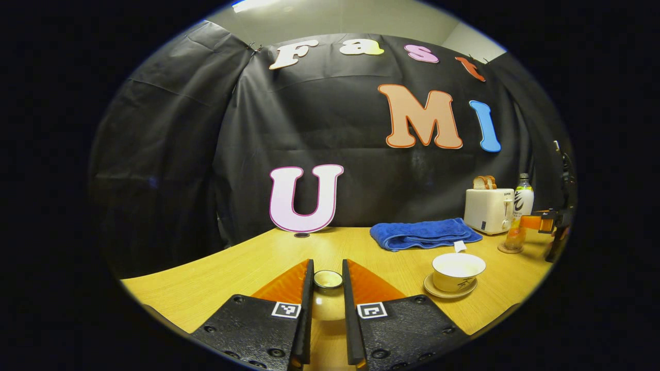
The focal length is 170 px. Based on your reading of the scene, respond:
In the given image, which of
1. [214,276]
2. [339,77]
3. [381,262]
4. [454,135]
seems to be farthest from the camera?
[339,77]

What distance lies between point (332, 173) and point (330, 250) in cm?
34.6

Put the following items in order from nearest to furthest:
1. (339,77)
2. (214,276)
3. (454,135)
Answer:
(214,276) < (454,135) < (339,77)

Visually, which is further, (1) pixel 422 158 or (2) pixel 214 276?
(1) pixel 422 158

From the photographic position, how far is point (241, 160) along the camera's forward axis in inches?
24.45

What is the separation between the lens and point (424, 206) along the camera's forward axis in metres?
0.57

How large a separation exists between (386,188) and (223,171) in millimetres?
677

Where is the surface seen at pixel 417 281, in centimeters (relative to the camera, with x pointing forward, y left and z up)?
(21.2, -15.2, -18.8)

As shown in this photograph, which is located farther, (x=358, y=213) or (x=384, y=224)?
(x=358, y=213)

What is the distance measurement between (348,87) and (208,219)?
0.86 meters

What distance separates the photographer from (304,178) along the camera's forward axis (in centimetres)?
65.6

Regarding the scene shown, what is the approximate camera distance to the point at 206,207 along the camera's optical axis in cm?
52.7

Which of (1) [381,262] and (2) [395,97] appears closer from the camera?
(1) [381,262]

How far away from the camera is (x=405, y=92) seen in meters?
0.53

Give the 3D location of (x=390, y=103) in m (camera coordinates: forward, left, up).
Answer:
(0.548, -0.237, 0.369)

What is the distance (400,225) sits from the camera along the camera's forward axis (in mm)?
506

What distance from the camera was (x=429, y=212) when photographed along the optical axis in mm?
569

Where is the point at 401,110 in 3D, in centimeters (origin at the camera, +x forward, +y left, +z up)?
(54.0, -28.1, 33.8)

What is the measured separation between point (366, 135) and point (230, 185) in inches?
23.49

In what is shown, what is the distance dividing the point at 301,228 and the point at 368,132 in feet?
1.57

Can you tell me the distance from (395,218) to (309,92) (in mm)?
716

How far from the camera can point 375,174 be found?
0.61 metres

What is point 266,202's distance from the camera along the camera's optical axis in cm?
62.0
